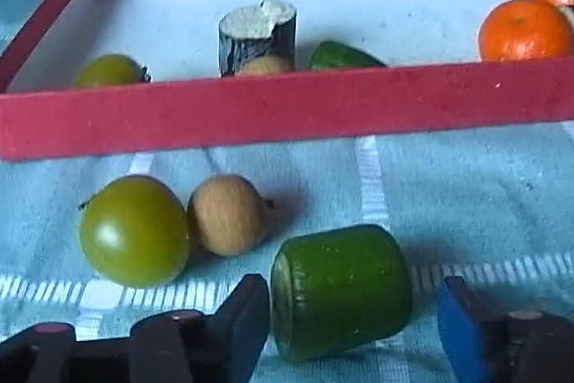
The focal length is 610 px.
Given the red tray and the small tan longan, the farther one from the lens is the red tray.
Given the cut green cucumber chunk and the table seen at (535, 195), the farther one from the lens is the table.
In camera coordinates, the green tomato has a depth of 167 mm.
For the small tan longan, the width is 27 mm.
